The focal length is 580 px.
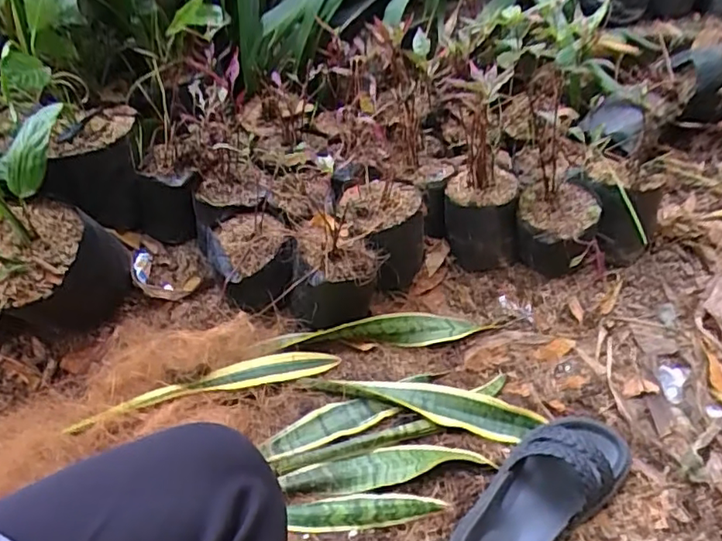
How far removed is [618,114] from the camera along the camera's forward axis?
0.928m

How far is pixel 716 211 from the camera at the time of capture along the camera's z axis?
0.848 m

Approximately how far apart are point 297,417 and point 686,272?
583 mm

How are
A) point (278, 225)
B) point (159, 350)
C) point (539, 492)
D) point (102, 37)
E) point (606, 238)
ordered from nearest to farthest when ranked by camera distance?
point (539, 492) < point (159, 350) < point (278, 225) < point (606, 238) < point (102, 37)

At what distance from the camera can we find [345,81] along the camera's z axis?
91.4 centimetres

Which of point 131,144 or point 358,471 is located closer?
point 358,471

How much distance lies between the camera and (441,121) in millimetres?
944

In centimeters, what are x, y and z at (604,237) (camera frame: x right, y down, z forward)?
(34.9, -4.7, 84.4)

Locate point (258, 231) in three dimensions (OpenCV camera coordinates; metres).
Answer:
(-0.136, -0.052, 0.766)

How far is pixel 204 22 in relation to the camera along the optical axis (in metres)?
0.968

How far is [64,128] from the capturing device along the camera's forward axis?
84.8 cm

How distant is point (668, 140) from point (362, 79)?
1.655ft

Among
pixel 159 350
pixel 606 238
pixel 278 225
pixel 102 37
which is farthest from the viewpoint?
pixel 102 37

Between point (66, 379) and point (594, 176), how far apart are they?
763 mm

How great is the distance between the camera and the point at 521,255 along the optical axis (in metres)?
0.822

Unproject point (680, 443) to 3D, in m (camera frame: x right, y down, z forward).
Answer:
(0.363, 0.197, 0.667)

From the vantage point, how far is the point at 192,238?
2.856ft

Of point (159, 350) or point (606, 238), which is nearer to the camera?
point (159, 350)

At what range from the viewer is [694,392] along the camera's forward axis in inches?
27.27

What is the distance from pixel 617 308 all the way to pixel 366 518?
451 millimetres

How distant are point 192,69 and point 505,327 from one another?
0.625m

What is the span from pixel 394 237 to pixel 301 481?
0.334 m

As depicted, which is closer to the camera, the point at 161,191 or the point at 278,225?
the point at 278,225
